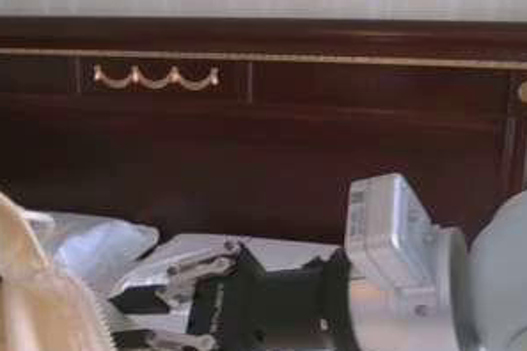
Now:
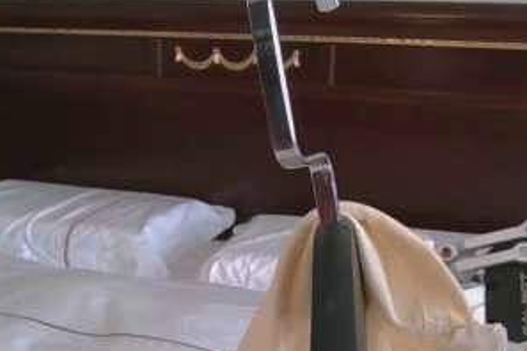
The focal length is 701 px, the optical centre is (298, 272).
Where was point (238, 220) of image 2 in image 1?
[162, 239]
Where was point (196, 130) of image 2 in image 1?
[117, 148]
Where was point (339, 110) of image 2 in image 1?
[259, 127]
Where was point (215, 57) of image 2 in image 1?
[134, 76]
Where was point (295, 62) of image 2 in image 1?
[213, 80]
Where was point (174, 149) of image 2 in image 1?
[96, 168]
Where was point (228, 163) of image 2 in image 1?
[150, 182]
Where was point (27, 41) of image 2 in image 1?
out of view
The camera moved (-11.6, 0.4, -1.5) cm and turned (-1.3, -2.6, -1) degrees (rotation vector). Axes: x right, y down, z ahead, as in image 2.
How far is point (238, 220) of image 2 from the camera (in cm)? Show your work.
In image 1: (162, 239)
Lens distortion: small
Corrected for the turn = (162, 239) rotated by (1.3, 2.6, 1) degrees = (195, 221)
Parallax in x = 195 - 238 = -43 px
Pixels from centre = 195 - 298 = -103 px
Depth = (focal length * move right - pixels from centre * move ahead) / parallax = (701 * (-11.6) - (-103) * (-1.5)) / (-43) = (-8131.6 - 154.5) / (-43) = -8286.1 / (-43) = 192.7 cm
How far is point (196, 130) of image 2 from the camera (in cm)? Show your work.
In image 1: (117, 148)
Lens distortion: small
Corrected for the turn = (117, 148) rotated by (1.3, 2.6, 1) degrees = (152, 130)
Parallax in x = 152 - 196 = -44 px
Pixels from centre = 152 - 298 = -146 px
Depth = (focal length * move right - pixels from centre * move ahead) / parallax = (701 * (-11.6) - (-146) * (-1.5)) / (-44) = (-8131.6 - 219) / (-44) = -8350.6 / (-44) = 189.8 cm
